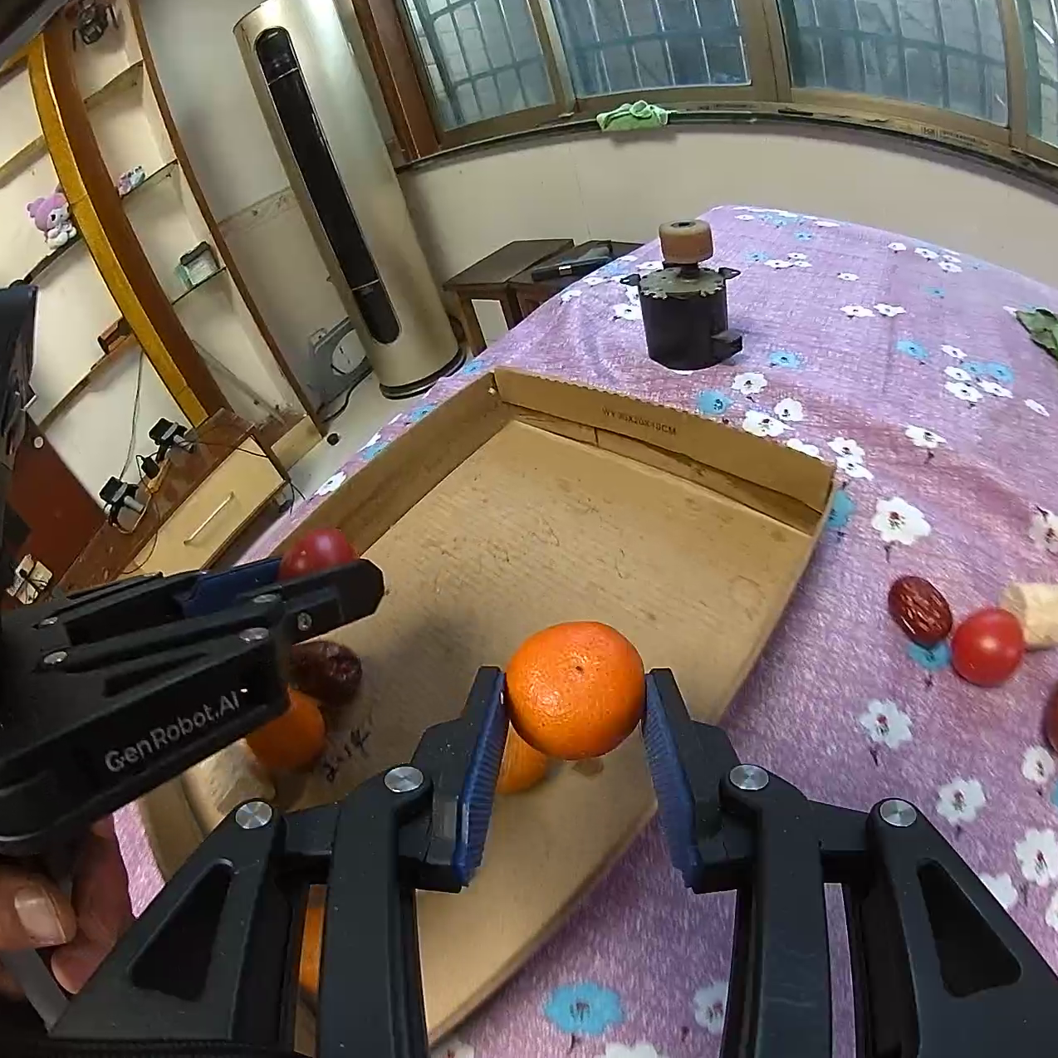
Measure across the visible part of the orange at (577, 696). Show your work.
Actual size ≈ 3.3 cm
Edge pixels: (569, 622), (584, 760)
Size in the image = √((584 − 569)² + (760 − 622)²) = 139 px
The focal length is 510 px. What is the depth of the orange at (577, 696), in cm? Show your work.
Distance from the camera = focal length × actual size / size in the image = 510 × 3.3 / 139 = 12.1 cm
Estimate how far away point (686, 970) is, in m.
0.12
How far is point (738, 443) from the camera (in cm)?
20.9
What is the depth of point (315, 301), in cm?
168.0
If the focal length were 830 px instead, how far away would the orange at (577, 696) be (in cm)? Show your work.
Distance from the camera = focal length × actual size / size in the image = 830 × 3.3 / 139 = 19.7 cm
